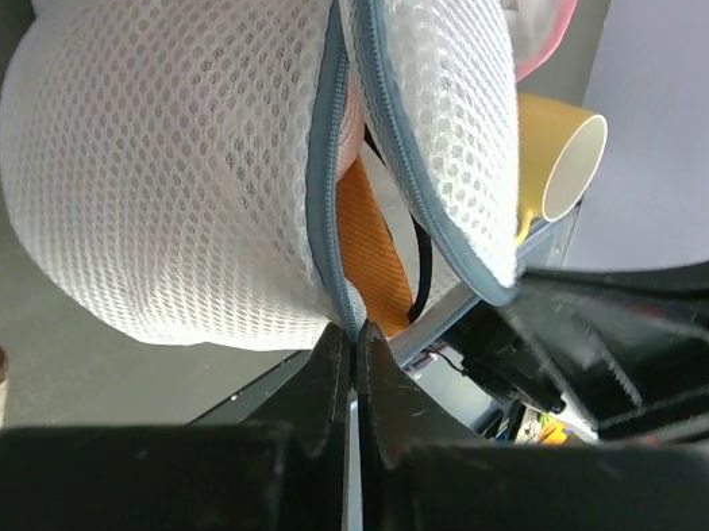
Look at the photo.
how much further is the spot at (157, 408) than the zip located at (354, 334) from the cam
about 21.6 cm
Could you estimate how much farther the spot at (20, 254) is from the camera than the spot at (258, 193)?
about 12.0 cm
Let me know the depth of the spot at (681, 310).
about 20.5 cm
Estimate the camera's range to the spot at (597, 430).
about 23.1 cm
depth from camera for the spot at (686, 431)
about 21.2 cm
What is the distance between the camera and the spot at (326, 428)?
about 7.6 cm
